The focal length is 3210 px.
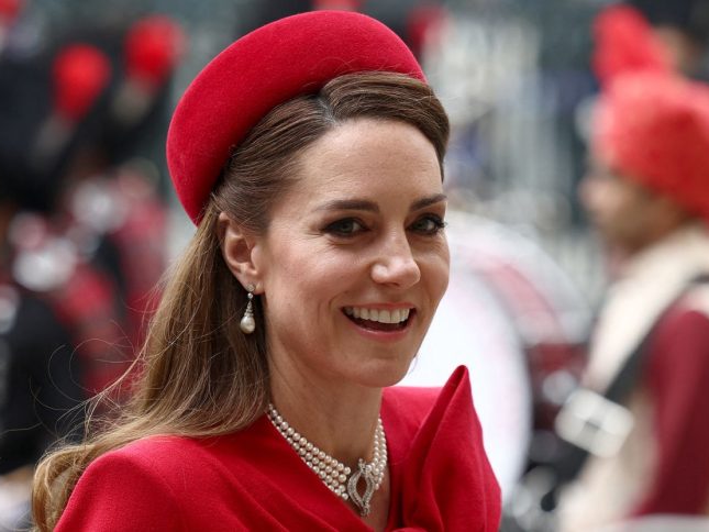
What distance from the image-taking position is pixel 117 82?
18721mm

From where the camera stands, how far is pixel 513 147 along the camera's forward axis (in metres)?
17.2

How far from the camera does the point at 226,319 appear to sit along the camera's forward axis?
5304 millimetres

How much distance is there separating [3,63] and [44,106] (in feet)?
1.66

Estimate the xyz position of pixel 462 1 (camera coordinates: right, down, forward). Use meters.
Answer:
(0.58, -1.44, 17.45)

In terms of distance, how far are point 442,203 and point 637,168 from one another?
5.91 meters

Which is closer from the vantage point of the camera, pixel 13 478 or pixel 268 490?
pixel 268 490

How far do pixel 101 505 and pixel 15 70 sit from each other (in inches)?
523

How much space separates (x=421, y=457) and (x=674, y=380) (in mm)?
4333

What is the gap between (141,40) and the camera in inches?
727

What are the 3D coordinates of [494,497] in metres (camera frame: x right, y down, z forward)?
(0.24, 0.40, 5.60)

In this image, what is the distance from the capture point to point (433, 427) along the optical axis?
556 cm

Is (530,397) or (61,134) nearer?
(530,397)

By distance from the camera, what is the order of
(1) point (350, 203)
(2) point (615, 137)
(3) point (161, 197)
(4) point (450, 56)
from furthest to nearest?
(3) point (161, 197)
(4) point (450, 56)
(2) point (615, 137)
(1) point (350, 203)

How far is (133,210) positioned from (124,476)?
1481 centimetres

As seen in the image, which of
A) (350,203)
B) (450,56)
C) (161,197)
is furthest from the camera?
(161,197)

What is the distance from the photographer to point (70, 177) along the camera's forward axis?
17.4 metres

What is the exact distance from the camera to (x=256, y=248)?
5186 millimetres

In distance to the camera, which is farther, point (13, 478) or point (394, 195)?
point (13, 478)

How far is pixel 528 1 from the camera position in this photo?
17521 millimetres

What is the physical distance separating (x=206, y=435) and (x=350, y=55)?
68 cm

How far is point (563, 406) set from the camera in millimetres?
12733

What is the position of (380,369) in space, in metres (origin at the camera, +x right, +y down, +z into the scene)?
(0.04, 0.16, 5.02)
